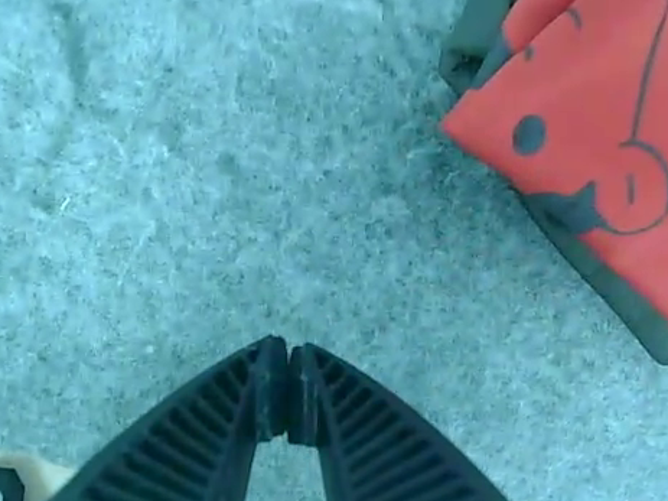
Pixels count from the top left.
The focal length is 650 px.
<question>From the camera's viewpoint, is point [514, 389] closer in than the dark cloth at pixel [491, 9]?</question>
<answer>No</answer>
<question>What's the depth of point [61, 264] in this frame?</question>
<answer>19.7cm</answer>
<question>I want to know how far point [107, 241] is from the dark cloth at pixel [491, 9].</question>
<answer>13.0cm</answer>
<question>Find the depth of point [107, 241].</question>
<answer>19.7cm</answer>
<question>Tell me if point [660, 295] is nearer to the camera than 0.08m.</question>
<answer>No</answer>
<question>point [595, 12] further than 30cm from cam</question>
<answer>No</answer>
